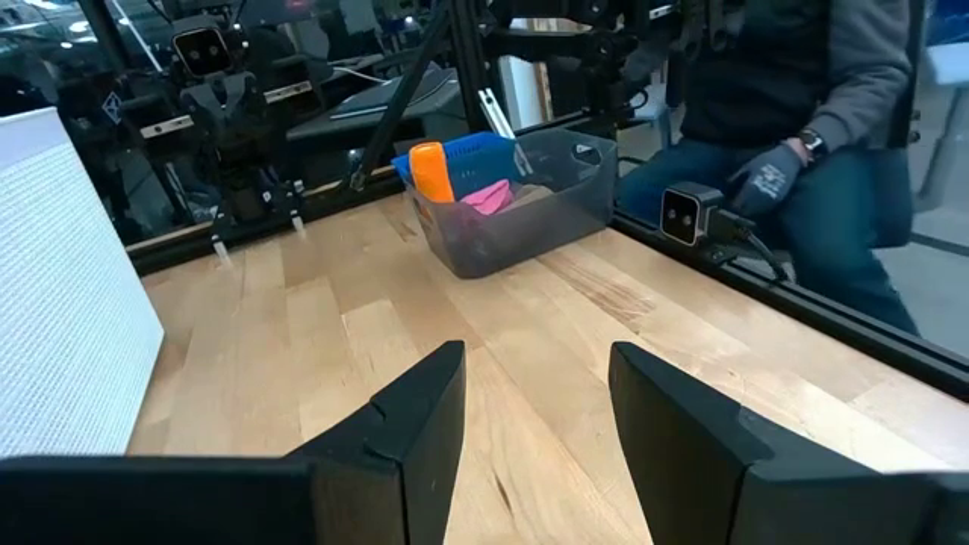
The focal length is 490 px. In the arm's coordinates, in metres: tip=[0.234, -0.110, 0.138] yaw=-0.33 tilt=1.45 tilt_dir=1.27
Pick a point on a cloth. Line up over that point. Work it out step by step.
Cloth: at (489, 199)
Spot straight below the gripper: below the image
Error right in the image ≈ -0.027 m
Error up in the image ≈ 0.366 m
Image right, in the arm's axes = (cos(yaw), sin(yaw)) = (cos(-0.33), sin(-0.33)) = (0.946, -0.324)
Image up, in the arm's axes = (-sin(yaw), cos(yaw)) = (0.324, 0.946)
Move = error right × image right + error up × image up = -0.027 × (0.946, -0.324) + 0.366 × (0.324, 0.946) = (0.093, 0.355) m
Target = tip + move = (0.234, -0.110) + (0.093, 0.355) = (0.327, 0.245) m
Distance to move = √(0.093² + 0.355²) = 0.367 m
Lined up already (within 0.02 m)? 0.367 ≥ 0.02, so no
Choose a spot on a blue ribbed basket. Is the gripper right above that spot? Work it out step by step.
Blue ribbed basket: at (479, 153)
Spot straight below the gripper: below the image
Error right in the image ≈ -0.033 m
Error up in the image ≈ 0.435 m
Image right, in the arm's axes = (cos(yaw), sin(yaw)) = (cos(-0.33), sin(-0.33)) = (0.946, -0.324)
Image up, in the arm's axes = (-sin(yaw), cos(yaw)) = (0.324, 0.946)
Move = error right × image right + error up × image up = -0.033 × (0.946, -0.324) + 0.435 × (0.324, 0.946) = (0.110, 0.422) m
Target = tip + move = (0.234, -0.110) + (0.110, 0.422) = (0.344, 0.312) m
Distance to move = √(0.110² + 0.422²) = 0.436 m
Lined up (within 0.02 m)? 0.436 ≥ 0.02, so no
